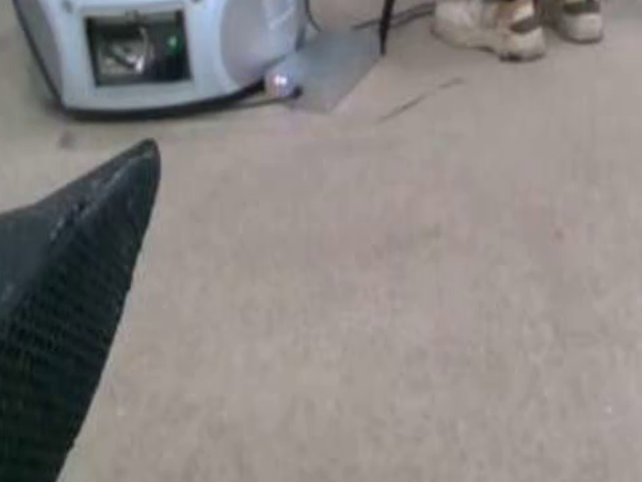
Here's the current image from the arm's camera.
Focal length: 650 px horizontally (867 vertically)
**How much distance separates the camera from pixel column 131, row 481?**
roughly 632 millimeters

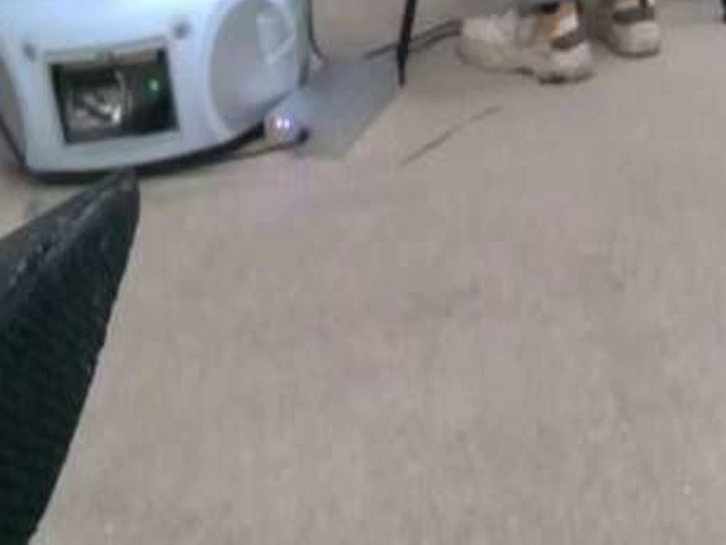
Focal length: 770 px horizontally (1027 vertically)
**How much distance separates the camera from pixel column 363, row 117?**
roughly 1234 millimeters

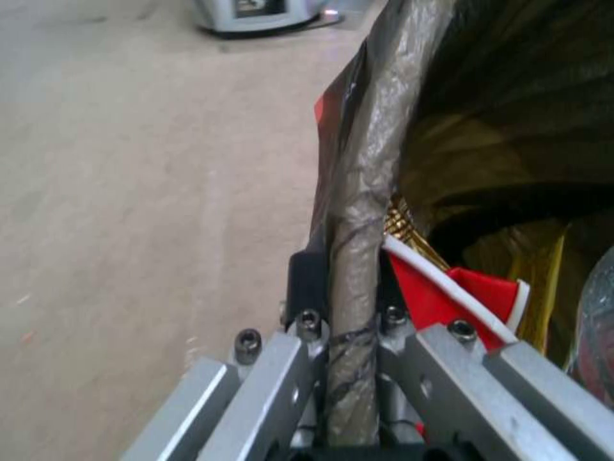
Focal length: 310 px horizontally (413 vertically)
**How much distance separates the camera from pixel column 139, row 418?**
roughly 378 millimeters

